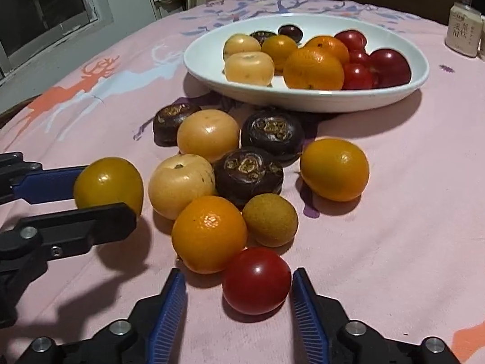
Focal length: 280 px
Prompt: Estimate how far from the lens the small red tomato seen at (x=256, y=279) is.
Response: ~11.2 cm.

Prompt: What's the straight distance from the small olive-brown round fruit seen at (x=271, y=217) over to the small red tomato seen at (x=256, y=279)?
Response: ~3.2 cm.

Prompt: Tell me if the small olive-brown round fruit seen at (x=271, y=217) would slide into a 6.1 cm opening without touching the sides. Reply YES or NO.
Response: YES.

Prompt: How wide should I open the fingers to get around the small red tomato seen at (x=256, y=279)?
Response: ~2.9 cm.

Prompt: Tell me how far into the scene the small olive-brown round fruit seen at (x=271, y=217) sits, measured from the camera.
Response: ~13.1 cm.

